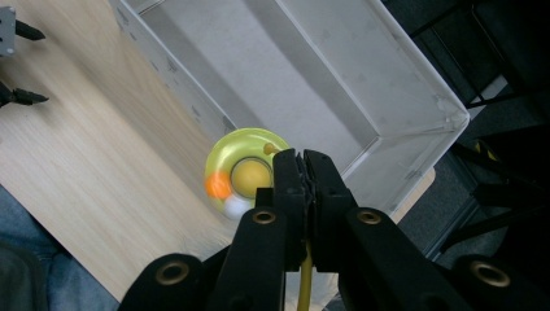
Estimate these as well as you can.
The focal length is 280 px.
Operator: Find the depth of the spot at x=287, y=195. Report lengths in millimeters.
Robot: ~83 millimeters
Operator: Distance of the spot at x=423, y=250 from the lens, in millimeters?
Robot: ~1367 millimeters
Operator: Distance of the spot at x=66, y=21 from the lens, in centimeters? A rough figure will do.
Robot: ~45 centimeters
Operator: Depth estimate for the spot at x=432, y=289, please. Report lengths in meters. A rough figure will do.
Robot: ~0.05 meters
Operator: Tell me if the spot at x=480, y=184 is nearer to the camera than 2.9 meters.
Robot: yes
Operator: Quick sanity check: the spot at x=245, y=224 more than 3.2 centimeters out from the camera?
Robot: yes
